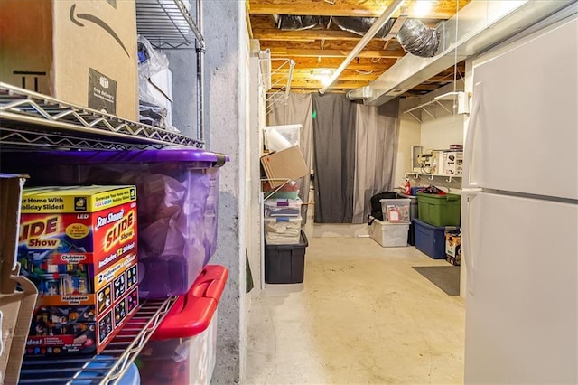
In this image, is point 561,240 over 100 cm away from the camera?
Yes.
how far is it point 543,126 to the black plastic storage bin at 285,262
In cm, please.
264.9
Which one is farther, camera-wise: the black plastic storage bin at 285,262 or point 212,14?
black plastic storage bin at 285,262
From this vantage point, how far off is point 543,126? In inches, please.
71.0
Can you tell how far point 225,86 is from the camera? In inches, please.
83.8
